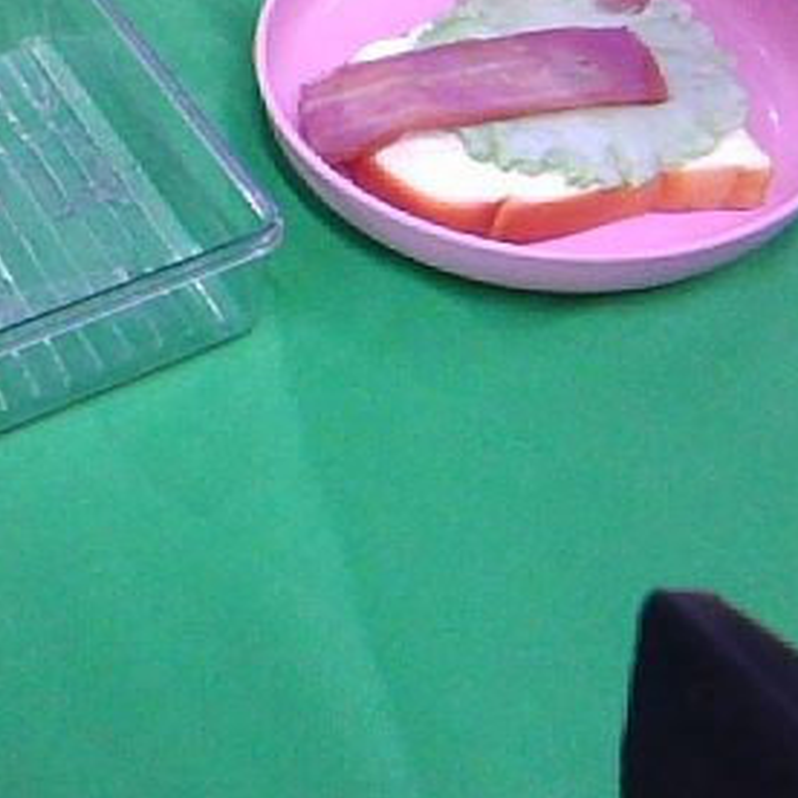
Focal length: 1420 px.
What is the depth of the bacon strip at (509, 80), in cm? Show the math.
True size ≈ 12.7 cm
Edge pixels: (299, 121), (650, 53)
Size in the image = √((650 − 299)² + (121 − 53)²) = 358 px
Depth = focal length × true size / size in the image = 1420 × 12.7 / 358 = 50.4 cm
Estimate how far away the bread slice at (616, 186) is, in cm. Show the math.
True size ≈ 13.5 cm
Edge pixels: (368, 188), (767, 185)
Size in the image = √((767 − 368)² + (188 − 185)²) = 399 px
Depth = focal length × true size / size in the image = 1420 × 13.5 / 399 = 48.0 cm
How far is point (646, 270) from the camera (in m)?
0.457
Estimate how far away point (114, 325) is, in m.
0.433
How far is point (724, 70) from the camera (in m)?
0.510
